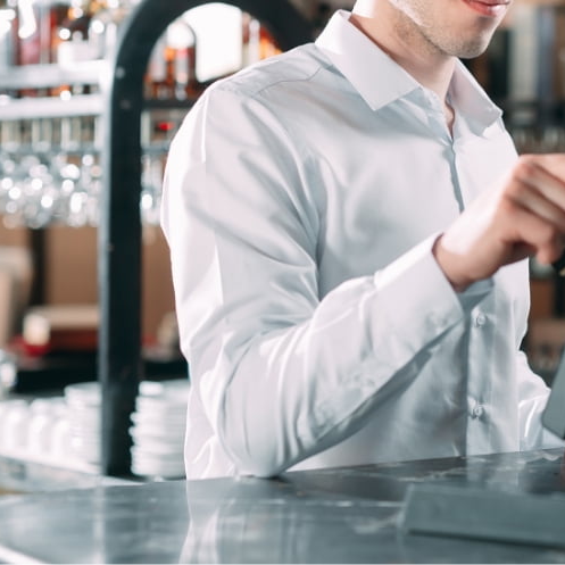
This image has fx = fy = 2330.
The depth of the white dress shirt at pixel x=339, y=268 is 230 cm.
